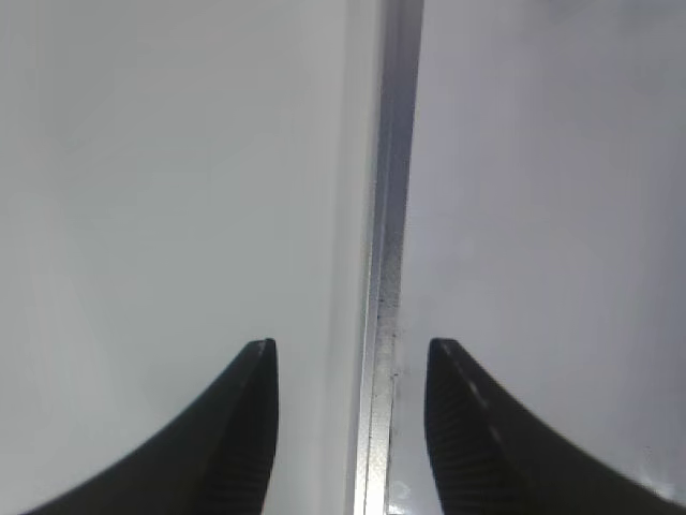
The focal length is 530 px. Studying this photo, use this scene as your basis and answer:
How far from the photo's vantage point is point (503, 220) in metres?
0.265

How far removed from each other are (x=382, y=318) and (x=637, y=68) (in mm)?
173

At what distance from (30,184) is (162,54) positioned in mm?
88

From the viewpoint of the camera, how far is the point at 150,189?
257 millimetres

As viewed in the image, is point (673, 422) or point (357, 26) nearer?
point (357, 26)

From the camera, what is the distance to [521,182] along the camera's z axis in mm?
262

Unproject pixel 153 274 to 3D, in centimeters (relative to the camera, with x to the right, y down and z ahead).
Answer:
(-9.4, 1.7, 26.4)

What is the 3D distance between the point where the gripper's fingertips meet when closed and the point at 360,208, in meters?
0.152

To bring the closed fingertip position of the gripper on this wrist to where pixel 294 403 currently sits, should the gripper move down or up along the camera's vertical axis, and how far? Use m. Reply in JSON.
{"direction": "down", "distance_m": 0.051}

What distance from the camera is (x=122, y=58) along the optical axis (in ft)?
0.808

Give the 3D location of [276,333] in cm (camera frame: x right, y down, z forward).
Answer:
(-3.5, 4.8, 27.3)

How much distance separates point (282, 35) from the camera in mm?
249

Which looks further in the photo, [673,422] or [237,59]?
[673,422]

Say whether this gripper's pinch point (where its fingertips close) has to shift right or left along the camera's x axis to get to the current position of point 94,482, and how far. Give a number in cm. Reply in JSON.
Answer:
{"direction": "left", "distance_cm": 3.4}

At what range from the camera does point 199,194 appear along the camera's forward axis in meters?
0.259

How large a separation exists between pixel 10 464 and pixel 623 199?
341mm

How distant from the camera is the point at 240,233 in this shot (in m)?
0.263

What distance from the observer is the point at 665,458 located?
292 millimetres

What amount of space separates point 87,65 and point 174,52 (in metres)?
0.040

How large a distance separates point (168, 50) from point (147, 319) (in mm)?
131

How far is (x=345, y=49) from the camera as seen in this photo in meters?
0.251

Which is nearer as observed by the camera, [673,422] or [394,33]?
[394,33]

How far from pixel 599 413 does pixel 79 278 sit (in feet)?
0.913

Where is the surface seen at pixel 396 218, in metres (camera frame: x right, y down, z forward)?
(0.026, -0.011, 0.262)

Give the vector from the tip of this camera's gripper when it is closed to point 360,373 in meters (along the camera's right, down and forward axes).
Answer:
(0.006, 0.035, 0.155)
